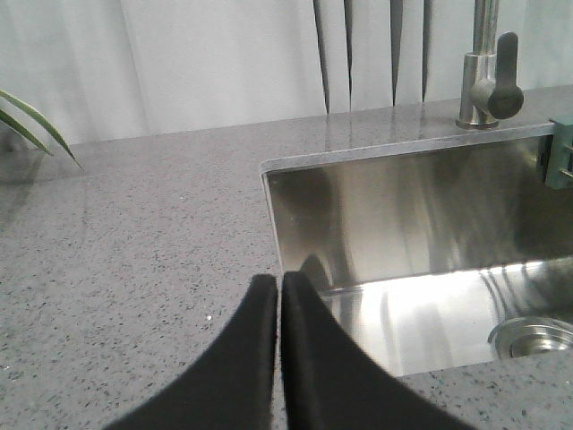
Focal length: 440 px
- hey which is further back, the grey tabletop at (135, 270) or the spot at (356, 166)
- The spot at (356, 166).
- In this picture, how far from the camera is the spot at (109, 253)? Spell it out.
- Three hundred fifty-six millimetres.
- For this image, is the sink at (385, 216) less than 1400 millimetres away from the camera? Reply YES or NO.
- YES.
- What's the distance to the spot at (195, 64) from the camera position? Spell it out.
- Six hundred thirty-four millimetres.
